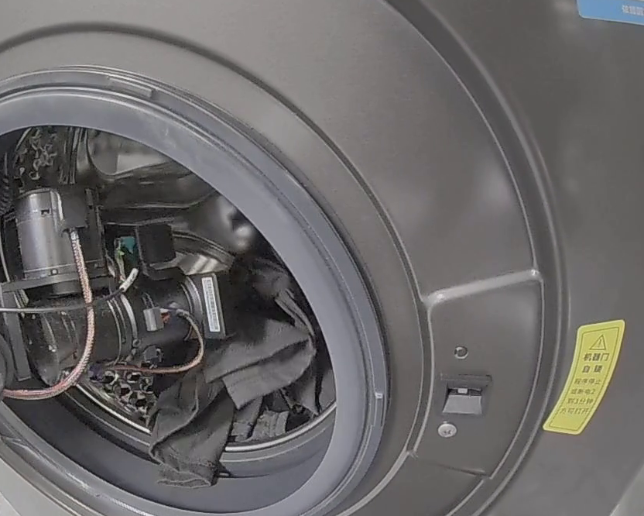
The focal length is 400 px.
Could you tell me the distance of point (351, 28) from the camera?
0.12 m

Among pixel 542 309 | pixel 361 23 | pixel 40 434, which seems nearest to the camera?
pixel 361 23

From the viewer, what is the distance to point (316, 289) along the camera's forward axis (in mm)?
156

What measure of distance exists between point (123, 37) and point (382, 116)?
9.5 cm

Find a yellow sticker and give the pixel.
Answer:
(584,376)

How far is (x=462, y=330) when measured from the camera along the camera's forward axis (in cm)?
15.7

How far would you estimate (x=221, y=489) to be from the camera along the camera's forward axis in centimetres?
28.2

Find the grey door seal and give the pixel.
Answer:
(371, 376)

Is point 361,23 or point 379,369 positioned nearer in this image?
point 361,23

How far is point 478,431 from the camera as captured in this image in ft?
0.56

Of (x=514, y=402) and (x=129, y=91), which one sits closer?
(x=129, y=91)

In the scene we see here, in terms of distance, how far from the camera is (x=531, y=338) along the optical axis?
0.15 metres

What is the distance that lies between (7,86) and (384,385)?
208 millimetres

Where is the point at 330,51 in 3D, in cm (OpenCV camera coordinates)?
(0.5, -6.4, 12.5)

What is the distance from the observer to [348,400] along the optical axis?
0.17m

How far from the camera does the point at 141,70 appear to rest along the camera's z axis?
136 mm

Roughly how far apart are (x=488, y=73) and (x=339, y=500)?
211 mm

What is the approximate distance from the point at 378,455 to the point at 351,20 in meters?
0.18

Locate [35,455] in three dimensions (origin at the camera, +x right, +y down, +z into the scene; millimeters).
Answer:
(-255, 174, 272)
